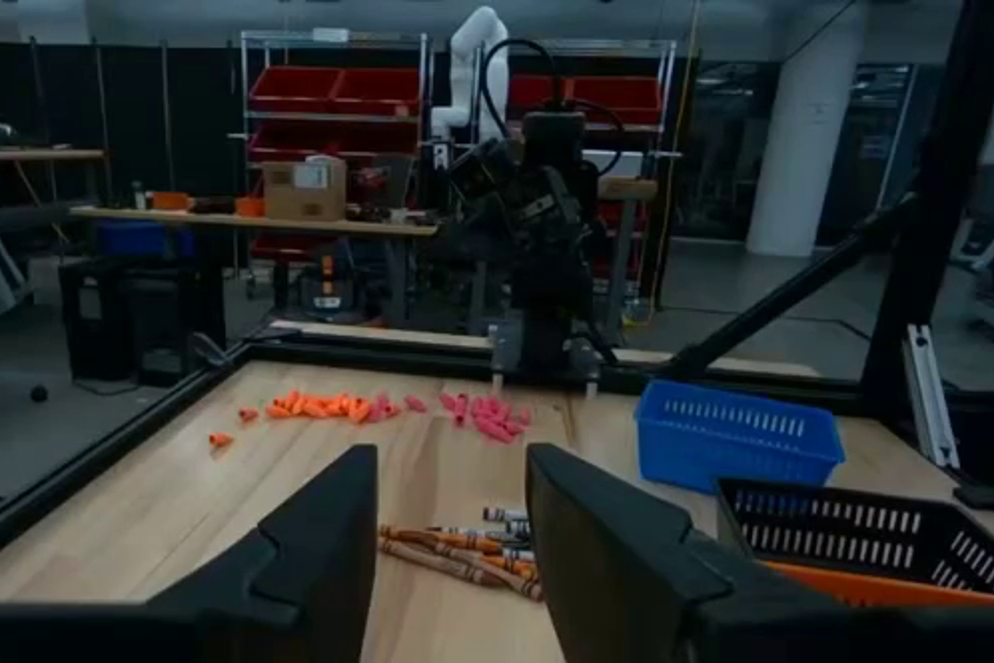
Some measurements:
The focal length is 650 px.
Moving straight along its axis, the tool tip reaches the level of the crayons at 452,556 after 271 millimeters.
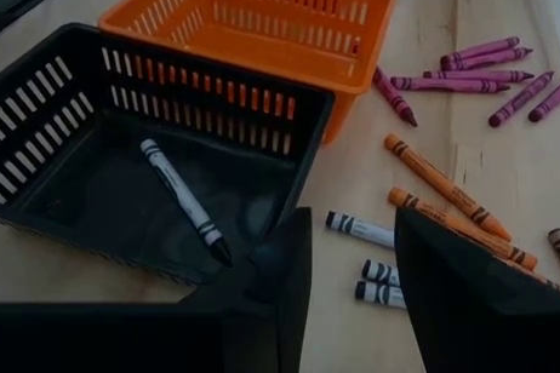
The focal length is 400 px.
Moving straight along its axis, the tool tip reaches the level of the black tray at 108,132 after 127 millimeters.
